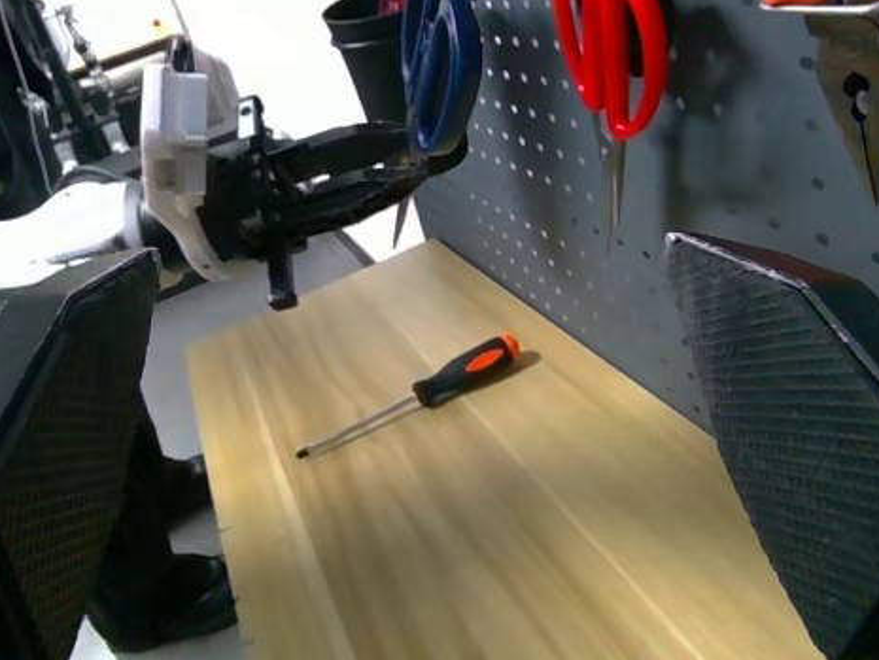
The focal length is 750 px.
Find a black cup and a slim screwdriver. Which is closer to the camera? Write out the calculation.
Black cup: pixel (363, 36), depth ≈ 43.5 cm
Slim screwdriver: pixel (473, 367), depth ≈ 54.2 cm
Comparison: 43.5 < 54.2
Answer: black cup
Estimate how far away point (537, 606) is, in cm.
35.7
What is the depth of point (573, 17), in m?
0.341
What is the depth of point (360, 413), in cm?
55.3
